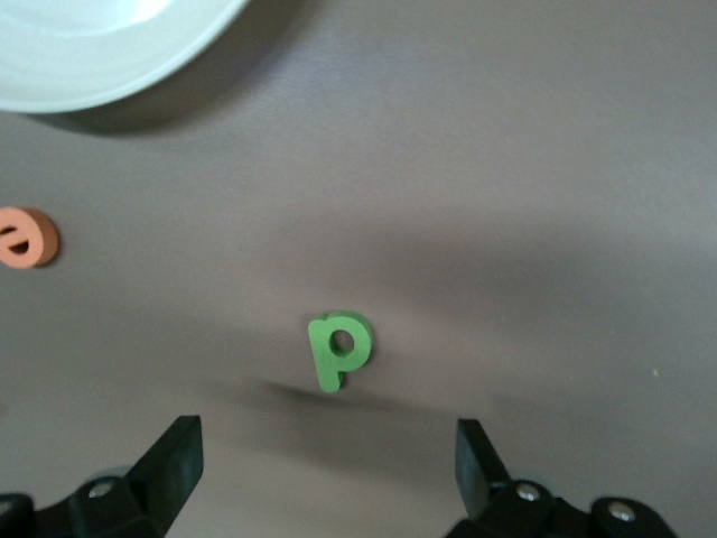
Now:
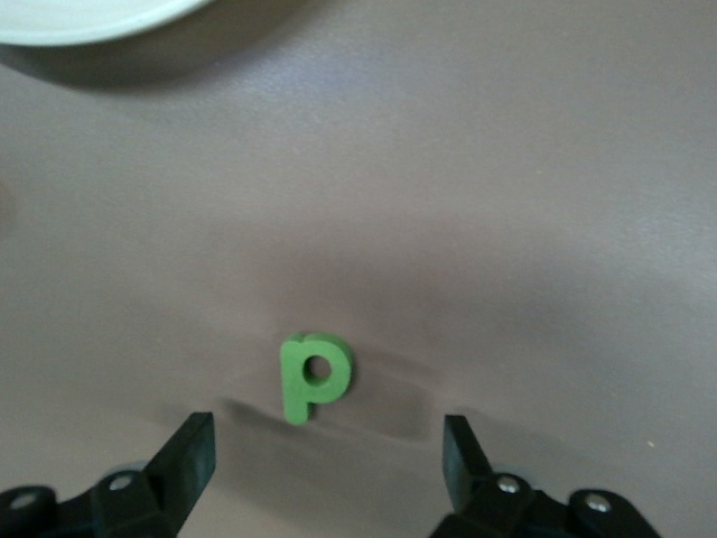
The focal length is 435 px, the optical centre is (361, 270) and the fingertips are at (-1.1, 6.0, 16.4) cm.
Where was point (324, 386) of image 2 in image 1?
[349, 356]
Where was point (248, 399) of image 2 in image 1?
[286, 375]
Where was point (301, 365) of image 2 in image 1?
[328, 340]
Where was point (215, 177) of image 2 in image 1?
[233, 191]
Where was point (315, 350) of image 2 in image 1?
[338, 325]
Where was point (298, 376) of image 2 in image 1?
[326, 349]
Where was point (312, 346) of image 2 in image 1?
[334, 322]
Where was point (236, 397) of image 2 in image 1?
[276, 374]
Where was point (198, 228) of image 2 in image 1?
[225, 235]
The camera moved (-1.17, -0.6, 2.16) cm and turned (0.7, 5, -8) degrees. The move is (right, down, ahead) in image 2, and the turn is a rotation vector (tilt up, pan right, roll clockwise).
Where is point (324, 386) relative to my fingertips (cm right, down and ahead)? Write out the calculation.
Match in image 1: (349, 356)
Lens distortion: small
With the camera's turn undone = (349, 356) rotated by (-0.7, -5, 8) degrees = (298, 357)
Parallax in y = 357 - 386 = -29 px
Pixels from centre = 357 - 270 = 87 px
Depth = (focal length * move down - pixels from centre * move ahead) / parallax = (435 * (-0.6) - 87 * 2.16) / (-29) = (-261 - 187.92) / (-29) = -448.92 / (-29) = 15.5 cm
Right of the camera = (x - centre x) * depth / focal length = (324 - 361) * 15.5 / 435 = -1.3 cm
Down from the camera = (y - centre y) * depth / focal length = (386 - 270) * 15.5 / 435 = 4.1 cm
Offset = (right, down, depth) - fingertips = (-1.3, 4.1, 15.5) - (-1.1, 6.0, 16.4) = (-0.2, -1.9, -0.9) cm
Between the fingers? no
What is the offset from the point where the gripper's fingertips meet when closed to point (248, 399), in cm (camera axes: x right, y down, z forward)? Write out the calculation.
Match in image 1: (286, 375)
Lens distortion: small
With the camera's turn undone = (286, 375) rotated by (-0.7, -5, 8) degrees = (231, 368)
Parallax in y = 368 - 399 = -31 px
Pixels from centre = 368 - 270 = 98 px
Depth = (focal length * move down - pixels from centre * move ahead) / parallax = (435 * (-0.6) - 98 * 2.16) / (-31) = (-261 - 211.68) / (-31) = -472.68 / (-31) = 15.2 cm
Right of the camera = (x - centre x) * depth / focal length = (248 - 361) * 15.2 / 435 = -3.9 cm
Down from the camera = (y - centre y) * depth / focal length = (399 - 270) * 15.2 / 435 = 4.5 cm
Offset = (right, down, depth) - fingertips = (-3.9, 4.5, 15.2) - (-1.1, 6.0, 16.4) = (-2.8, -1.5, -1.2) cm
Between the fingers? maybe
